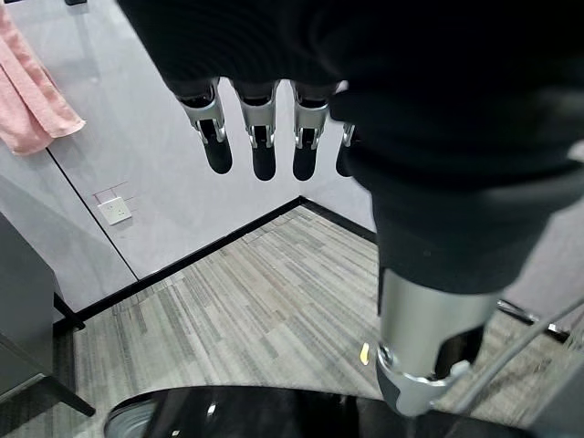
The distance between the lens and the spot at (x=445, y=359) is 0.074 m.
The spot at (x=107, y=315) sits 1.020 m from the camera.
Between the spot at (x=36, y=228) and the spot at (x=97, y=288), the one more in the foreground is the spot at (x=36, y=228).
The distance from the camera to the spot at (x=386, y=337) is 0.085 m.
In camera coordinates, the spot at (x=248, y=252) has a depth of 1.170 m.
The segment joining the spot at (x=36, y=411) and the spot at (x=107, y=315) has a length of 0.320 m.
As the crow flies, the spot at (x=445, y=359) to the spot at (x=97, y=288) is 1.247 m.
